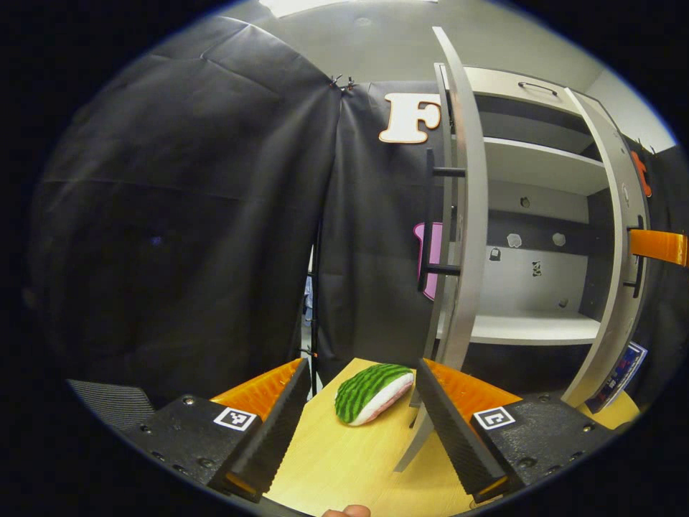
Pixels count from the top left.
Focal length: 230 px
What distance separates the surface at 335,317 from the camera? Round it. 0.74 metres.
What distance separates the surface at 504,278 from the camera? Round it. 0.54 metres.
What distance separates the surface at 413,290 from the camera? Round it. 0.71 metres.
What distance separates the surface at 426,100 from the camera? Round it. 0.61 metres.
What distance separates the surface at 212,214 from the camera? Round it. 0.44 metres.
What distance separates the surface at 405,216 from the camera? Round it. 0.70 metres.
